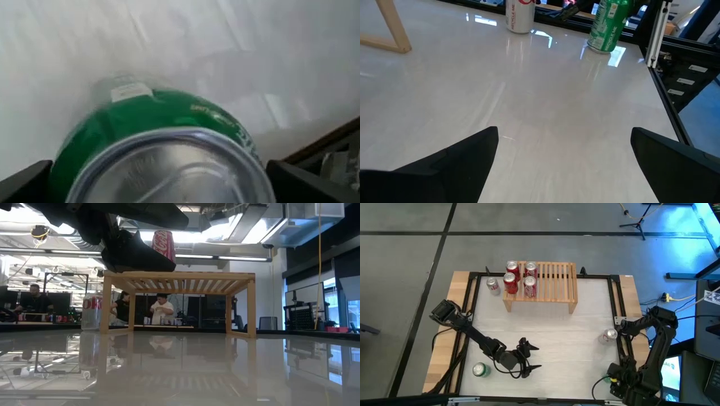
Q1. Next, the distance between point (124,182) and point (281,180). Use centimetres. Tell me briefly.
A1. 5.5 cm or so.

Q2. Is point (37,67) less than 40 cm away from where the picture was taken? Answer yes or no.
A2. yes

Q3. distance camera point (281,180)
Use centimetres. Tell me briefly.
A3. Somewhere near 10.4 cm.

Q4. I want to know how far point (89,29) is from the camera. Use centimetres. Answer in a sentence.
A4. That's 17.6 cm.

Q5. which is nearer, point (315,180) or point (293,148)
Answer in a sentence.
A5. Pretty sure it's point (315,180).

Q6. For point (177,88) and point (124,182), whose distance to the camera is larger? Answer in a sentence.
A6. Point (177,88) lies farther out.

